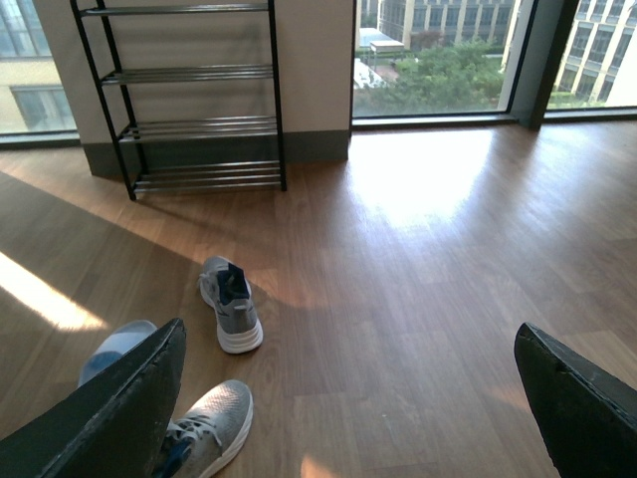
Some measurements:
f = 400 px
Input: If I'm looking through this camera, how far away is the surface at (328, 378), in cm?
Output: 70.9
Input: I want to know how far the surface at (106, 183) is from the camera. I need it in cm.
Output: 137.9
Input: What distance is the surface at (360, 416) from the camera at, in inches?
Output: 25.5
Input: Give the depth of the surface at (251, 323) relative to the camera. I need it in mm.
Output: 728
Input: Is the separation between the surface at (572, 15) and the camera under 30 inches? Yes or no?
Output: no
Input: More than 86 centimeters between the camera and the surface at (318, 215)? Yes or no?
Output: yes
